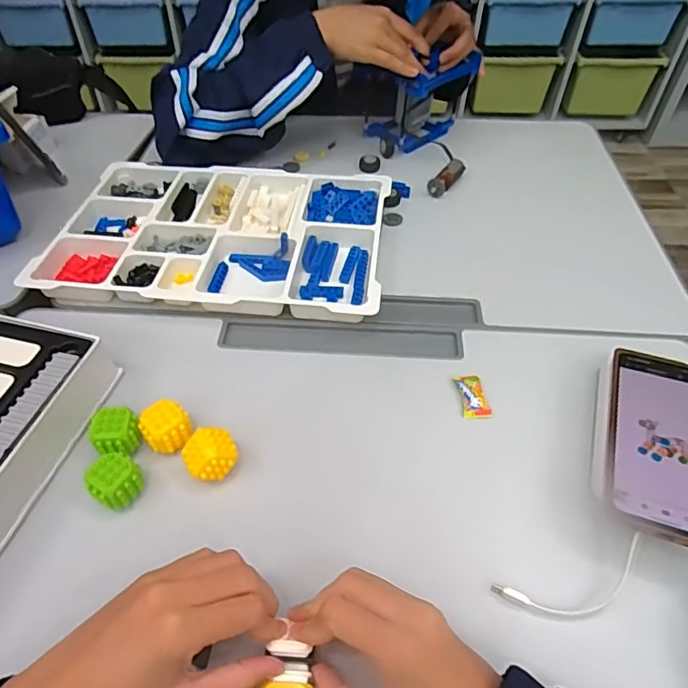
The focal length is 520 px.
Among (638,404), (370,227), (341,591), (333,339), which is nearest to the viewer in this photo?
(341,591)

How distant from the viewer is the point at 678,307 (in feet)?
1.868

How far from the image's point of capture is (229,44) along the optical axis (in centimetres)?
72.2

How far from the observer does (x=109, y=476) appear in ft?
1.231

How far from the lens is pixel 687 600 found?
36.1 cm

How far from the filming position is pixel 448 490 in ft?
1.380

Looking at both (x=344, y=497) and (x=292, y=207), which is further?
(x=292, y=207)

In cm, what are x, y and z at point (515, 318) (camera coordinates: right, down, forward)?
(17.7, -2.5, 55.4)

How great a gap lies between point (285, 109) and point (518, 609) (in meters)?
0.616

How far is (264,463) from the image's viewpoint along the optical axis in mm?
437

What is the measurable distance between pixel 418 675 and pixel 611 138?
2.450 metres

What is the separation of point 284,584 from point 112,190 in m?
0.559

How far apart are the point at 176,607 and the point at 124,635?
2.8 cm

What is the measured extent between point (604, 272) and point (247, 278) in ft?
1.350

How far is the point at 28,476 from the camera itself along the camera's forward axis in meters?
0.379

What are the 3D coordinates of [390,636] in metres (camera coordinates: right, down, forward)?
(0.024, 0.156, 0.270)

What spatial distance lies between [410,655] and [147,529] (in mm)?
220

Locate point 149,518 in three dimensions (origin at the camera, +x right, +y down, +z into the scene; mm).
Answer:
(-152, 136, 389)

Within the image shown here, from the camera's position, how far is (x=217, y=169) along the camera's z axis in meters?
0.709

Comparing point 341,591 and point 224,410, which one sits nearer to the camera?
point 341,591

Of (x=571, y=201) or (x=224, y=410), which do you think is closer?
(x=224, y=410)

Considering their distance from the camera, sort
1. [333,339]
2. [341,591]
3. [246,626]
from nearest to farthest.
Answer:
[246,626] → [341,591] → [333,339]

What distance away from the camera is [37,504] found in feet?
1.288
